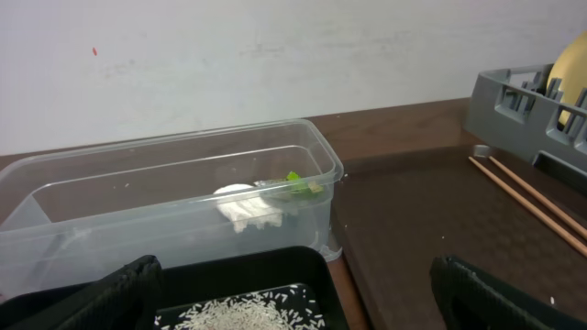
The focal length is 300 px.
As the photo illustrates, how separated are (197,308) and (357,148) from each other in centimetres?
34.0

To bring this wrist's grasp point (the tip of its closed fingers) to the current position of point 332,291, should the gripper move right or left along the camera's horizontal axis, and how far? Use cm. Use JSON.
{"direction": "right", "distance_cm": 3.0}

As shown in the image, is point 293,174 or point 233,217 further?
point 293,174

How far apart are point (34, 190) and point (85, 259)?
0.412 feet

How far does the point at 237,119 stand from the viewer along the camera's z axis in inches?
23.40

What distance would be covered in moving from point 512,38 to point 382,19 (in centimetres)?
30.6

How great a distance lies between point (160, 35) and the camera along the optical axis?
0.499 metres

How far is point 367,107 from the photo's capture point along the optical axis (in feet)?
2.093

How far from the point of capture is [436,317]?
0.245m

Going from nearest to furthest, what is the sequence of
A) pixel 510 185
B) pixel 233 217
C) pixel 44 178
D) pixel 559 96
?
pixel 233 217
pixel 44 178
pixel 510 185
pixel 559 96

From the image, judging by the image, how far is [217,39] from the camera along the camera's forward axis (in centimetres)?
52.0

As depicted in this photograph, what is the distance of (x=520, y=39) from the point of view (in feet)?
2.085

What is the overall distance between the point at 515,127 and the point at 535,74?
0.185 m

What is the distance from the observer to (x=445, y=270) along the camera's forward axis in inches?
3.39

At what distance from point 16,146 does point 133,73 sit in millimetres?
259

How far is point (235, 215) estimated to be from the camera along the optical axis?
0.258 meters

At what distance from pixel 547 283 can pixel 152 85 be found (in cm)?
60.8

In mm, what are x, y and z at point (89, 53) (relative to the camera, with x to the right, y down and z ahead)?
(-344, -187, 492)

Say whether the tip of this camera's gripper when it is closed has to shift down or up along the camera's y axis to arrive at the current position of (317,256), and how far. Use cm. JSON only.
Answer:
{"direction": "down", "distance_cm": 4.5}

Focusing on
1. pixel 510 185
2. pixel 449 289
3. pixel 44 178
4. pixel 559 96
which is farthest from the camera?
pixel 559 96

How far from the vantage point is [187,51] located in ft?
1.704

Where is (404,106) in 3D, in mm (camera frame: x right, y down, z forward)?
(235, -128, 647)

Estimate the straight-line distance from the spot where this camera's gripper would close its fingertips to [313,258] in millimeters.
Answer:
174

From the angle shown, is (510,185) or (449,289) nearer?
(449,289)

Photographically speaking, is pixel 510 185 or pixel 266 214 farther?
pixel 510 185

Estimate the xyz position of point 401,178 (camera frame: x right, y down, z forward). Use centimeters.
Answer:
(14.9, 1.8, 41.9)

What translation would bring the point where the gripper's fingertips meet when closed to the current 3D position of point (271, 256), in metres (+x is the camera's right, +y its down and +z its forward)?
(-0.020, 0.046, 0.167)
